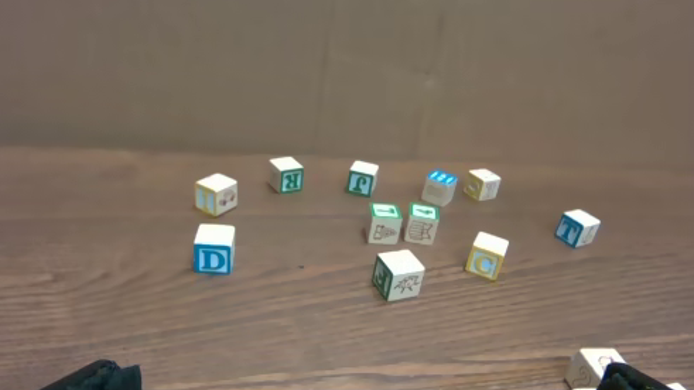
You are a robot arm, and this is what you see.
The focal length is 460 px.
Which lies at a shorter distance from the camera: the block at (397, 279) or the cube at (215, 188)?
=> the block
Tell me the width of the cube at (215, 188) in the real world. No need to be exact.
=> 4 centimeters
the block at (397, 279) broader than 6 centimeters
=> no
Distance, the block at (397, 279) to the cube at (215, 188)? No need to be exact.
=> 20 centimeters
